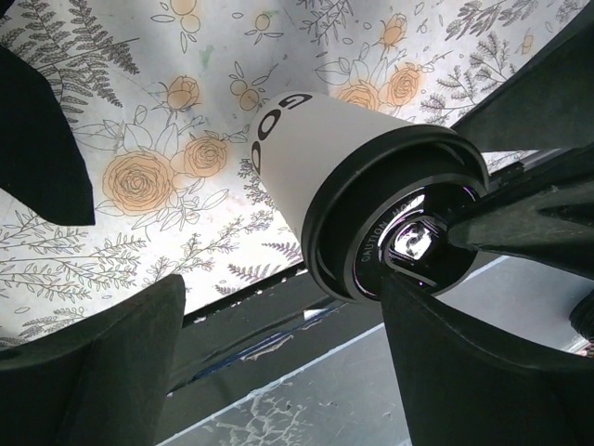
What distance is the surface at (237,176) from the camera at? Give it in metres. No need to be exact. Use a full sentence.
The z-distance from the camera to the surface at (237,176) is 0.26 m.

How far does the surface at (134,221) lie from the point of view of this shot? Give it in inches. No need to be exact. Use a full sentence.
Along the camera's viewing axis, the surface at (134,221) is 9 in out.

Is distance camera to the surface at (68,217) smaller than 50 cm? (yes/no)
yes

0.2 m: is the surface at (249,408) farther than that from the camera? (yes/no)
yes

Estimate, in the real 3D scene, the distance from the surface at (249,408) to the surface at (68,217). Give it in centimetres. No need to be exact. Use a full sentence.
The surface at (249,408) and the surface at (68,217) are 28 cm apart.

